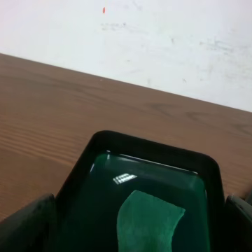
Check: the glossy black plastic-looking rectangular tray at x=153, y=148 nearer than 10 cm to camera? Yes or no?
No
I'm trying to figure out if the surface at x=136, y=95 or the matt green cloth at x=149, y=220 is closer to the camera. Which?
The matt green cloth at x=149, y=220
Could you estimate how far the surface at x=39, y=76 is from the camera?
About 57.8 cm
